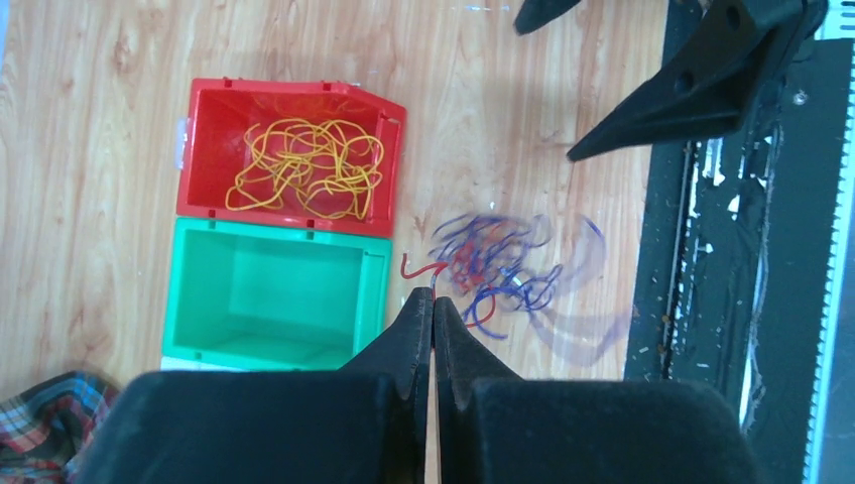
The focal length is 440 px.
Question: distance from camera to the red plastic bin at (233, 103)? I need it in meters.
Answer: Approximately 0.395m

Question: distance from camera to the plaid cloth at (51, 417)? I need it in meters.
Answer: Approximately 0.450m

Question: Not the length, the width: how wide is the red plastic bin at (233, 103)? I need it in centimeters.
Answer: Approximately 11.8cm

